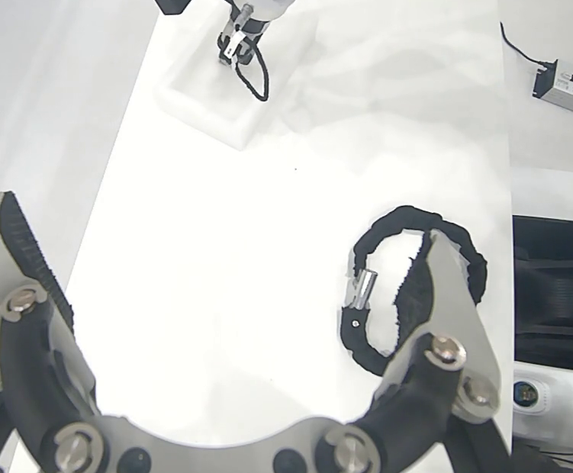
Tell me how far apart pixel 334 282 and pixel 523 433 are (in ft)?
1.790

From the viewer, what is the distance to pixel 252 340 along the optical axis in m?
0.480

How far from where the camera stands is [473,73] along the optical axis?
62.5 cm

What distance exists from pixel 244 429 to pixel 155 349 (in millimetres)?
147

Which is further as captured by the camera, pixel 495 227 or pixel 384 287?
pixel 495 227

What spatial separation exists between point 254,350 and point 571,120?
4.841ft

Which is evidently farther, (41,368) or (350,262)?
(350,262)

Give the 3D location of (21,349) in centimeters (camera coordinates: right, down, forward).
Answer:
(-5.5, 2.5, 6.9)

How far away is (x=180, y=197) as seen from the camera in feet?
1.711

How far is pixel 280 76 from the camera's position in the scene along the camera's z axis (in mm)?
577

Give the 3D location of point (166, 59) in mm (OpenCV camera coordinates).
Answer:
(-201, -303, 581)

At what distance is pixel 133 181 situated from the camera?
1.704 ft

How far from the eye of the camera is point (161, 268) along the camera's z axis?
1.611ft

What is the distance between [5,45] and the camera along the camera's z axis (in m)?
1.273

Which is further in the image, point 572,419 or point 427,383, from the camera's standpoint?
point 572,419

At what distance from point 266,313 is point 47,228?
0.966m

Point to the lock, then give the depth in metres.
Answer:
(359, 326), 0.482 metres

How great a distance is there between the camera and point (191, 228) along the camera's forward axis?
0.511m
